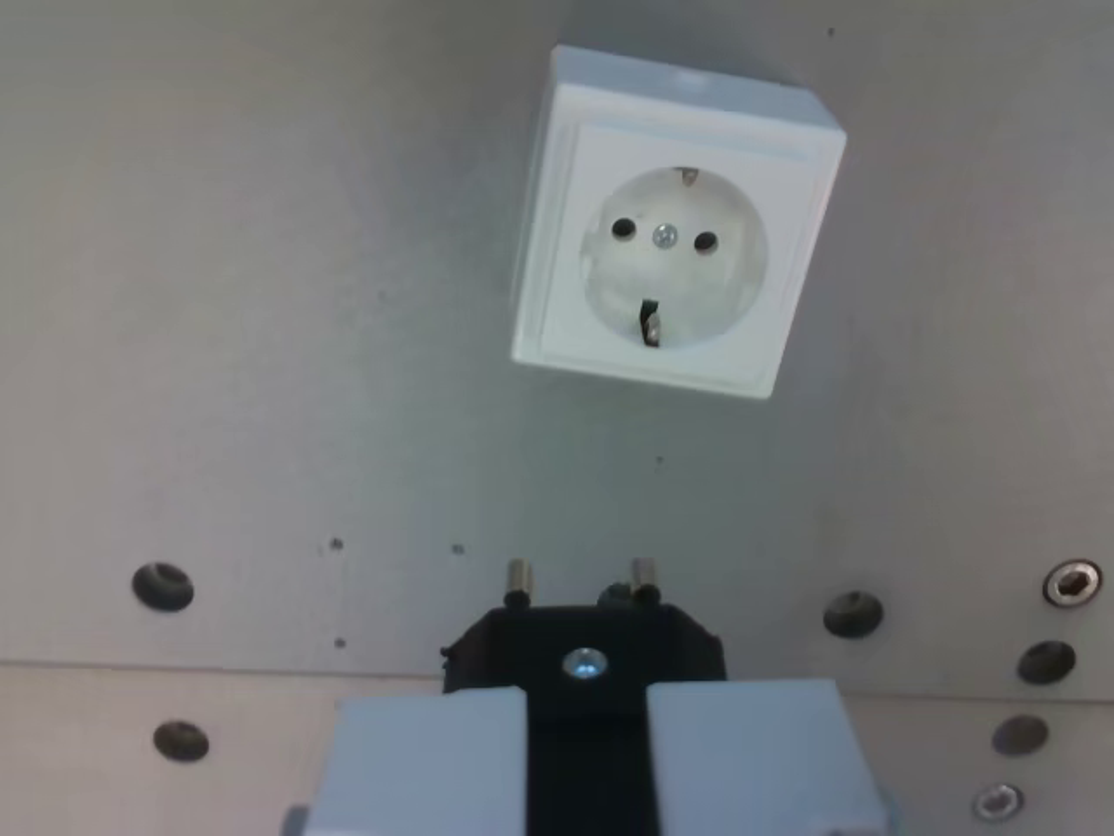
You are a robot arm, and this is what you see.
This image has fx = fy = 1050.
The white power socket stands 5.3 cm high.
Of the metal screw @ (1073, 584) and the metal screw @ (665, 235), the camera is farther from the metal screw @ (1073, 584).
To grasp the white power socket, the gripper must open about 6.1 cm.
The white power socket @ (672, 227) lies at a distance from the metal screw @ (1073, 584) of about 18.0 cm.
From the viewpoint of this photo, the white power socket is 23.6 cm away.
